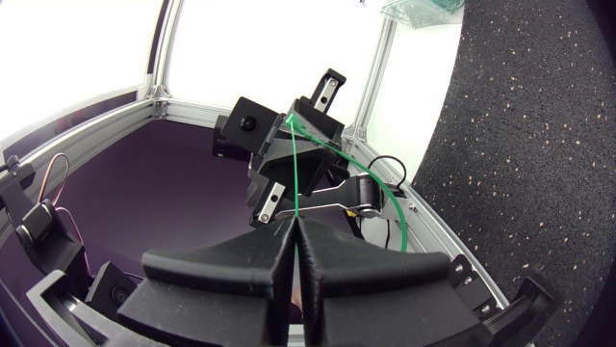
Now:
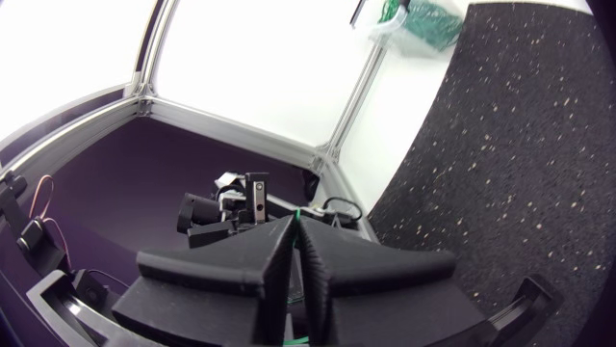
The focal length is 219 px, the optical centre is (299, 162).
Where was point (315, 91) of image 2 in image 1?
hidden
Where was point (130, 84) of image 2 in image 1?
[143, 86]
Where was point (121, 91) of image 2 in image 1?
[134, 93]
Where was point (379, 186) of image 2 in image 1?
[417, 151]
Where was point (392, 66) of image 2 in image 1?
[403, 37]
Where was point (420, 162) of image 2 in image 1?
[456, 117]
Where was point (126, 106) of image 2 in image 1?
[140, 108]
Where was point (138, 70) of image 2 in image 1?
[149, 72]
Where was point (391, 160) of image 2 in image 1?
[424, 124]
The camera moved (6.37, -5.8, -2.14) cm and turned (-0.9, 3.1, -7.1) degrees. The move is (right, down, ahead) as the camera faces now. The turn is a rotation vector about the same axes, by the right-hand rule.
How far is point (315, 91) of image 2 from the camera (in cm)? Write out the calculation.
Match in image 1: hidden, so can't triangulate
Estimated depth ≈ 74.2 cm
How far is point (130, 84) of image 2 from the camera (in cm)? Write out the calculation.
Match in image 1: (143, 86)
Lens distortion: too large to triangulate
Estimated depth ≈ 55.2 cm
